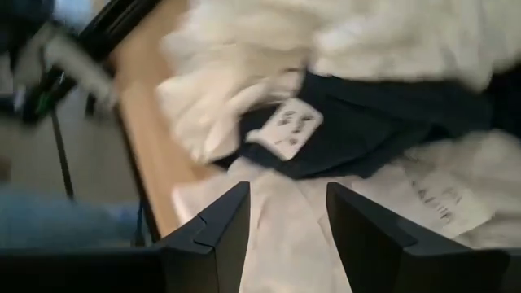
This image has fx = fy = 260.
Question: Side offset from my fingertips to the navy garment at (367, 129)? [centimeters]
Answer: 6.9 cm to the right

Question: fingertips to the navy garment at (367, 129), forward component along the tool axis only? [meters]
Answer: 0.098 m

